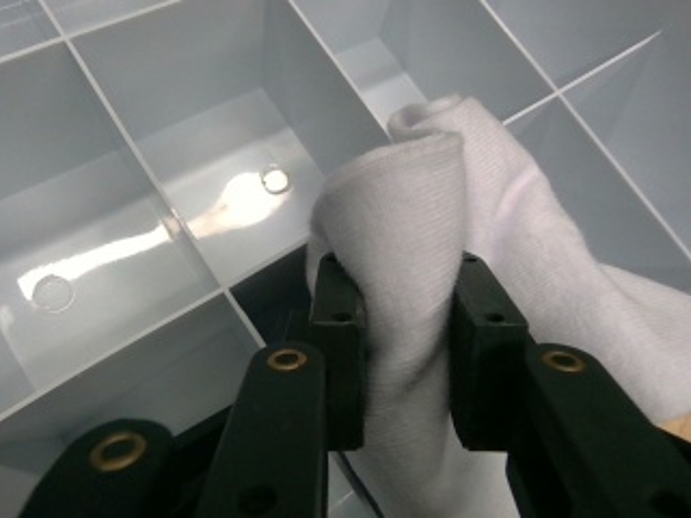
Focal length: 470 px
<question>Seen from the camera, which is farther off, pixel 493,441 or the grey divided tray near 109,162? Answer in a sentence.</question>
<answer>That would be the grey divided tray near 109,162.</answer>
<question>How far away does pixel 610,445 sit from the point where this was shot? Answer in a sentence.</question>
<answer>It's 0.053m away.</answer>
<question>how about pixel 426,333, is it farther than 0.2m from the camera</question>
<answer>No</answer>
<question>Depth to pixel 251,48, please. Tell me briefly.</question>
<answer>Depth: 0.256m.</answer>
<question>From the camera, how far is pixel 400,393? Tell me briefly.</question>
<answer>Estimated at 0.087m.</answer>
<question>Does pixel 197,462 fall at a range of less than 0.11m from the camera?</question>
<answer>Yes</answer>
